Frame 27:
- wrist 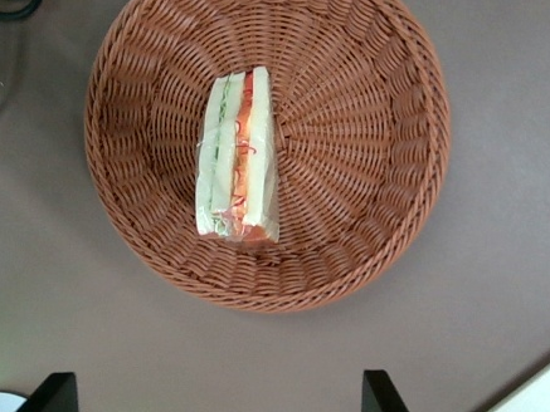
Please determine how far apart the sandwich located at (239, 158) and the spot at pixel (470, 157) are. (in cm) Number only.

20.8

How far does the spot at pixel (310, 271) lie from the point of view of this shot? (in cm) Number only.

42.6

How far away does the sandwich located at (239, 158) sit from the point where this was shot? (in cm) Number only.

35.2

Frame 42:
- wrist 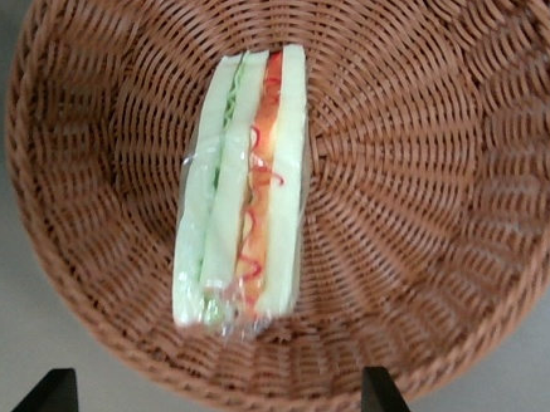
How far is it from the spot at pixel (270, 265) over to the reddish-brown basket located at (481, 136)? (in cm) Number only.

15.5

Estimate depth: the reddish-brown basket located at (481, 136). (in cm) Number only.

27.1

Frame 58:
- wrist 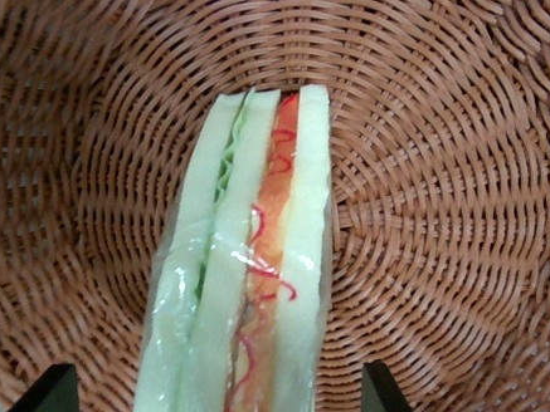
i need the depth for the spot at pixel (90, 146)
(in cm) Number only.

22.4

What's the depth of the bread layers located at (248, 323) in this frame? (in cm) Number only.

14.0

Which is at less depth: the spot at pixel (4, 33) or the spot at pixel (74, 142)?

spot at pixel (4, 33)

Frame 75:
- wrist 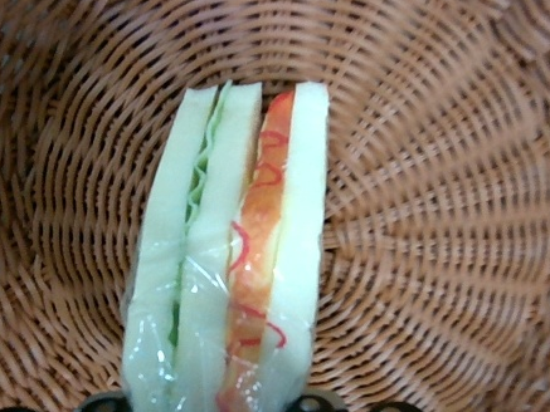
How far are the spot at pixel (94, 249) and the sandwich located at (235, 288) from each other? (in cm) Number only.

10.2

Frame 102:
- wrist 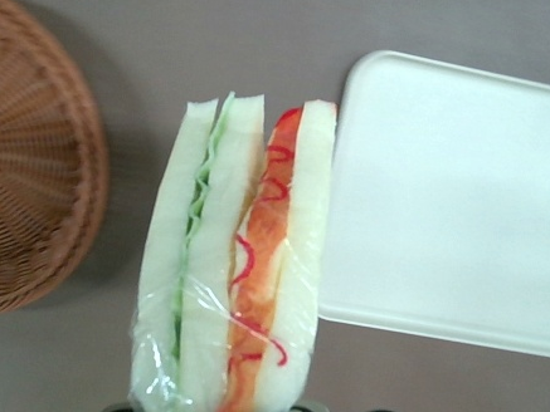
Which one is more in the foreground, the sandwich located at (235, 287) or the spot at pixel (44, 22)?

sandwich located at (235, 287)

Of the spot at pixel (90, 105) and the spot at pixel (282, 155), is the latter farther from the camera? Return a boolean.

False

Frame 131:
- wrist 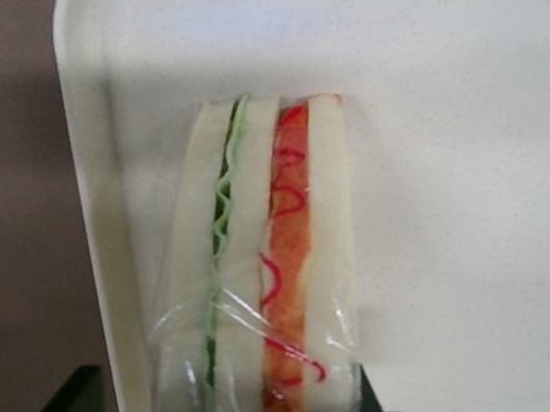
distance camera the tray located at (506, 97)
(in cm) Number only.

16.3

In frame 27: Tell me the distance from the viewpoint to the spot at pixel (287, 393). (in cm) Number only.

49.3

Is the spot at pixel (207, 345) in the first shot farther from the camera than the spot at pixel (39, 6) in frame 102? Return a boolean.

True

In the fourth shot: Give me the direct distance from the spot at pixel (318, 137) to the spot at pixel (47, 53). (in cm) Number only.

11.2

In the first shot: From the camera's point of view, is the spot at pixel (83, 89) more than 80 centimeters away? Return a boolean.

False

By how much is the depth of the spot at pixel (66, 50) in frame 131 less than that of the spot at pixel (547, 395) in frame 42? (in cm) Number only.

15.3

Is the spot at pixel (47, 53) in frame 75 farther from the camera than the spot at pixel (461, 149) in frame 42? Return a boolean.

False

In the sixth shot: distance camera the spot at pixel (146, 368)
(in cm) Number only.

20.5

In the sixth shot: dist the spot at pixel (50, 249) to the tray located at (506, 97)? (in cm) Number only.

17.5

